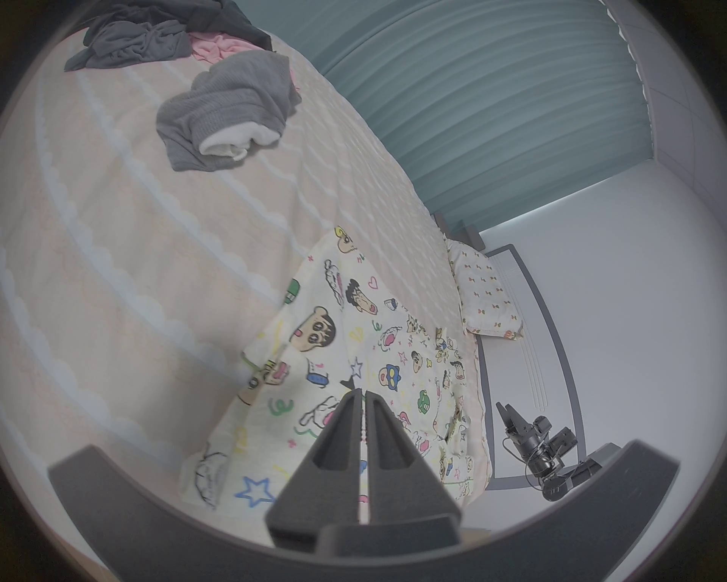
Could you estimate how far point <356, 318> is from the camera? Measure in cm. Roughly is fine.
26
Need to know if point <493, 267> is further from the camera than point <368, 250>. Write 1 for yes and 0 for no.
1
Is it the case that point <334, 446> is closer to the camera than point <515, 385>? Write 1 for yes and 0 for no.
1
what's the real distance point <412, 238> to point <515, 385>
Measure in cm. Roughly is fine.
89
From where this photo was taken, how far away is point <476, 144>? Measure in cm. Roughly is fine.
103
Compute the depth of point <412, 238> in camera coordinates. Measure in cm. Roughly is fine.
63
